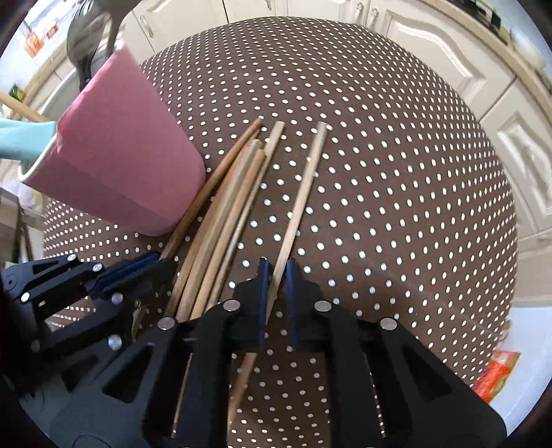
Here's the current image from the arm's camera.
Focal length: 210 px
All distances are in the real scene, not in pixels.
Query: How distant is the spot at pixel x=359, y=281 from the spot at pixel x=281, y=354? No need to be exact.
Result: 67 mm
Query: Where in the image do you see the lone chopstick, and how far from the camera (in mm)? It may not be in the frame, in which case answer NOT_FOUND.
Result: x=303, y=192, 134 mm
